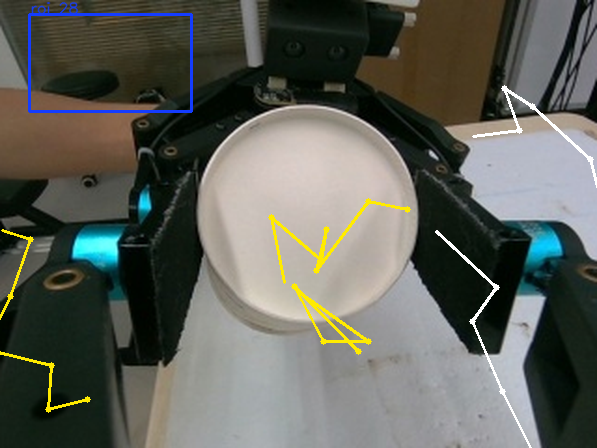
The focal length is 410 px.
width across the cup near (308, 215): 2.1 in
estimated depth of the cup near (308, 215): 4.0 in
